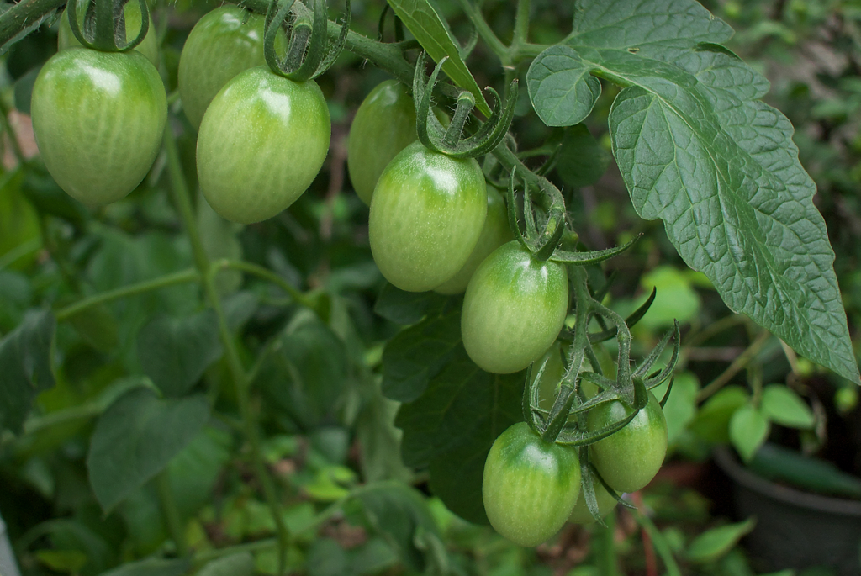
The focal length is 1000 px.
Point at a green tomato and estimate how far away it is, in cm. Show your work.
Position in the image: (261, 144)
Opposite edges: (224, 216), (293, 81)
Size in pixels = sqrt((293 - 224)^2 + (216 - 81)^2) = 152 px
True size ≈ 3.6 cm
Distance from the camera = focal length * true size / size in pixels = 1000 * 3.6 / 152 = 23.7 cm
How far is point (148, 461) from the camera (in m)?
0.337
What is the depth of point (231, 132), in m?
0.236
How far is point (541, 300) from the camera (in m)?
0.246
